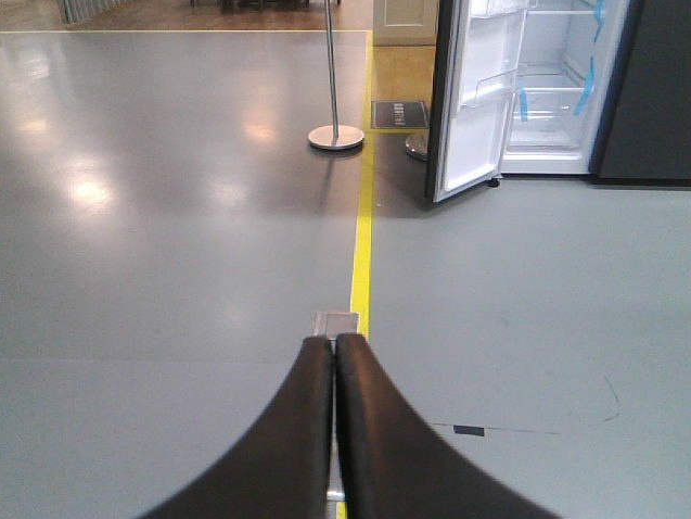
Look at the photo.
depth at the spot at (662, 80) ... 75 inches
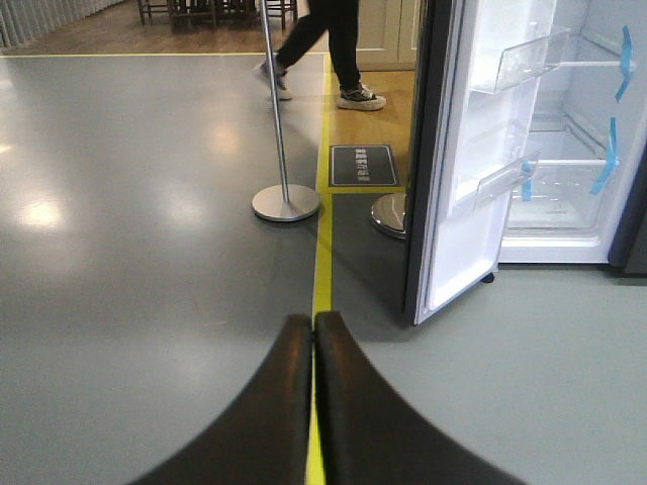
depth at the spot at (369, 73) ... 145 inches
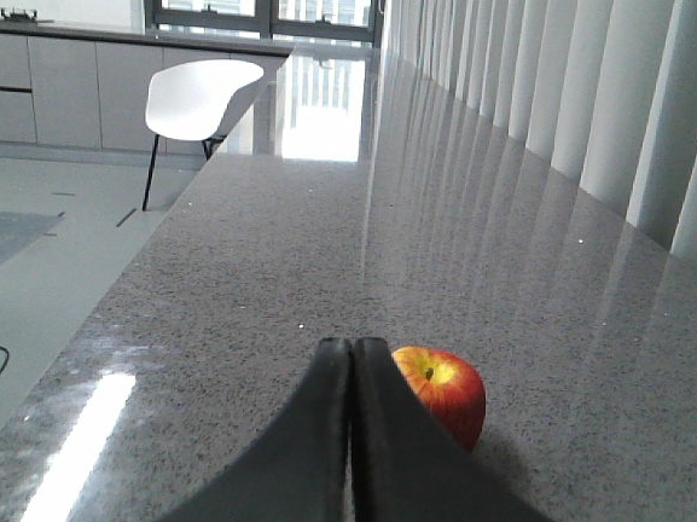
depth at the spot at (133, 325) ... 20 inches
